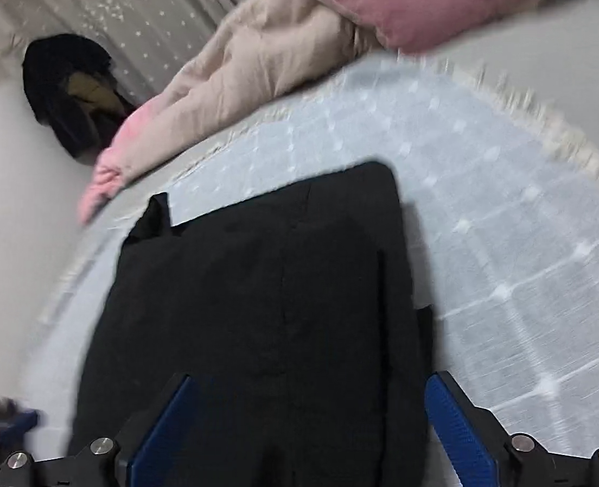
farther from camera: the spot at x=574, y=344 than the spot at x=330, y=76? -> No
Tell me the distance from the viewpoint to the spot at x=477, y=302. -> 21.0 centimeters
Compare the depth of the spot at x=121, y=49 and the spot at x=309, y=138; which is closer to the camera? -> The spot at x=309, y=138
